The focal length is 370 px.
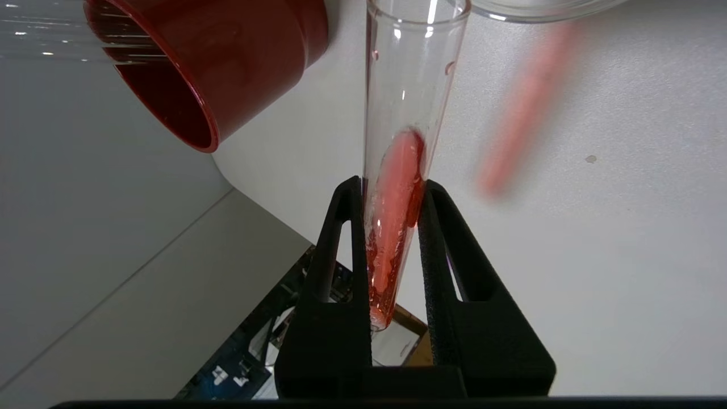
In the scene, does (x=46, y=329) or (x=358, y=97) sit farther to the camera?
(x=46, y=329)

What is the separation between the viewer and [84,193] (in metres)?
0.378

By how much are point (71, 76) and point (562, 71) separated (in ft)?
1.244

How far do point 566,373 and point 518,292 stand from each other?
98mm

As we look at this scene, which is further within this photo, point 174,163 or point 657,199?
point 174,163

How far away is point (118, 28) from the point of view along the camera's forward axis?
173 mm

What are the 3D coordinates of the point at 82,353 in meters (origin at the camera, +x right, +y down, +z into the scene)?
(-0.359, 0.196, 0.470)

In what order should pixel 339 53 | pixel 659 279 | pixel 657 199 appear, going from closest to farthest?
pixel 657 199 → pixel 659 279 → pixel 339 53

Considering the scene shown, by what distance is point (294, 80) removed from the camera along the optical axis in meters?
0.206

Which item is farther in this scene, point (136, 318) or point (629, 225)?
point (136, 318)

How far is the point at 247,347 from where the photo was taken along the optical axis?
2668 millimetres

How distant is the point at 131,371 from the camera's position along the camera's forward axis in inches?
22.45

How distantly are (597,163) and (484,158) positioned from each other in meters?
0.056

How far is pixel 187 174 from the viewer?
480mm

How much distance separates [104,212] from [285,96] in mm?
272

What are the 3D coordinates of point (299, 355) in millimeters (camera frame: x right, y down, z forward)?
(-12, 30, 71)

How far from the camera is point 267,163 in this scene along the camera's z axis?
0.405 meters

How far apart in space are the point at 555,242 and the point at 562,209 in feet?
0.086

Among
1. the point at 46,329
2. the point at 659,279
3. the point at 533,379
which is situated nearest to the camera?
the point at 533,379

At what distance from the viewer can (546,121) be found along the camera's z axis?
0.164 metres

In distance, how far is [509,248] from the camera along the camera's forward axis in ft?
0.787

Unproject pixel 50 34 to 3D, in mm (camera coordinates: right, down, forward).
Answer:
(-247, -134, 290)

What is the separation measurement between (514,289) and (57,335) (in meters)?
0.506
